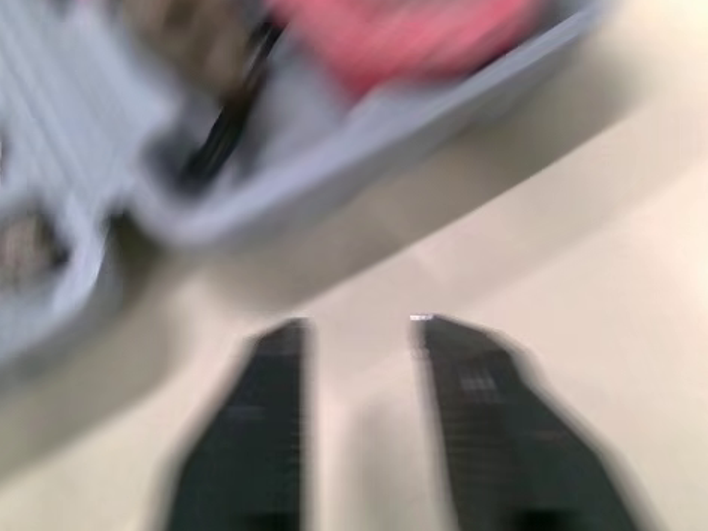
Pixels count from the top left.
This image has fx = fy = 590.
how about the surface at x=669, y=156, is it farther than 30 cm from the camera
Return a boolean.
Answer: False
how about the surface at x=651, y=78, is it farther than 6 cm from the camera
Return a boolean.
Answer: True
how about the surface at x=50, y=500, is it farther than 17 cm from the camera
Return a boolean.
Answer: False
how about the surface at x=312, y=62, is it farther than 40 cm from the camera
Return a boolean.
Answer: False
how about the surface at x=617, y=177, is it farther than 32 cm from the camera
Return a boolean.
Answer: False
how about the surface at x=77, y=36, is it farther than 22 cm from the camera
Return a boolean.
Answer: False
